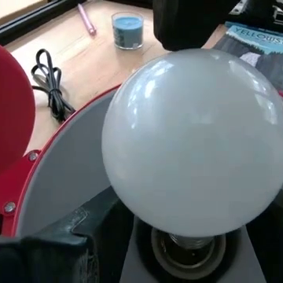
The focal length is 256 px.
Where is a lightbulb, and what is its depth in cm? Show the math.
Pixel: (195, 141)
Edge pixels: (130, 210), (264, 76)
Size in the image = sqrt((264 - 130)**2 + (210 - 76)**2) = 190 px
True size ~ 5.3 cm
Distance = focal length * true size / size in the image = 256 * 5.3 / 190 = 7.1 cm
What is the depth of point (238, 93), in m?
0.07
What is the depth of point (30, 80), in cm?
29.9
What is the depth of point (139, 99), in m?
0.07
